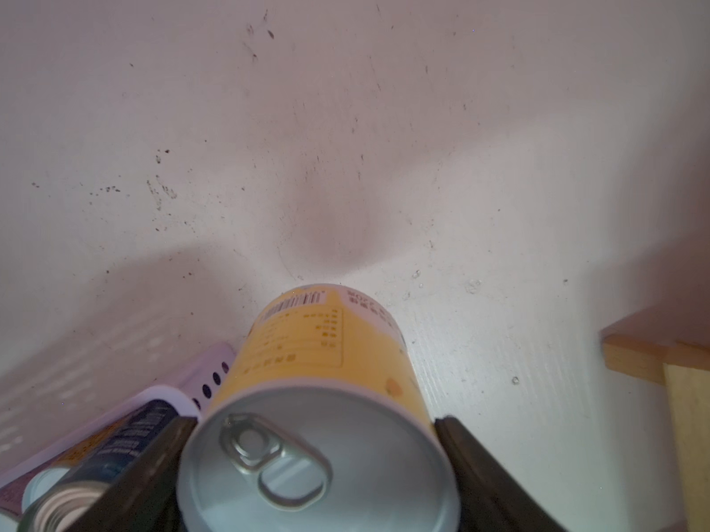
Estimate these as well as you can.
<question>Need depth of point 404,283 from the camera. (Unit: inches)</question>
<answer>~8.6 in</answer>
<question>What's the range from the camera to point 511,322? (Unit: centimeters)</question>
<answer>~22.2 cm</answer>
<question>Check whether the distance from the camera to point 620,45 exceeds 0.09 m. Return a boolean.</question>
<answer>true</answer>
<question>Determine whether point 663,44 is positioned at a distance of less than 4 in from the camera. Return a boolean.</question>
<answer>false</answer>
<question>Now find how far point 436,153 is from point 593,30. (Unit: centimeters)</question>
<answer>~10.6 cm</answer>
